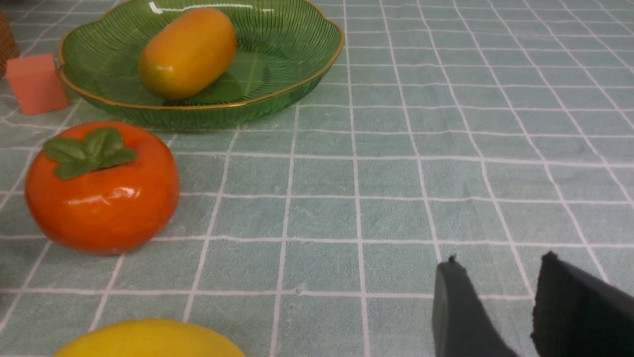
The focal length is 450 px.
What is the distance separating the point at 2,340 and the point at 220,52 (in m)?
0.261

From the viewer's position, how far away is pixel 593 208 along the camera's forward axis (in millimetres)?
313

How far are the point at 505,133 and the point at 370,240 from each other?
6.77 inches

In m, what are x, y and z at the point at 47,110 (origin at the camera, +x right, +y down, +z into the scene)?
(-0.239, -0.066, 0.388)

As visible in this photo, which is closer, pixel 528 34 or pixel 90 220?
pixel 90 220

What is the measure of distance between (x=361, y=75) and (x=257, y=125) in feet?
0.428

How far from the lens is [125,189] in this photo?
0.791ft

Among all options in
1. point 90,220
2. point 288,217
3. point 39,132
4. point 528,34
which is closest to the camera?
point 90,220

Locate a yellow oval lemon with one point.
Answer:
(148, 340)

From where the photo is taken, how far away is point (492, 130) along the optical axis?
38.2 cm

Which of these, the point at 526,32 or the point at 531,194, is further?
the point at 526,32

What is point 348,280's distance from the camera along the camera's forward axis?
26.3 centimetres

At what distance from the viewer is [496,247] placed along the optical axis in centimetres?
28.5

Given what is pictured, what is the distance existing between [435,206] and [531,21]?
14.75 inches

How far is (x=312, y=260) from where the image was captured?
0.273m

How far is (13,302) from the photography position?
24.8cm

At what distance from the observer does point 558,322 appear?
0.105m

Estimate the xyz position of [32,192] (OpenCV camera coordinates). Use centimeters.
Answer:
(-15.7, 0.3, 24.1)
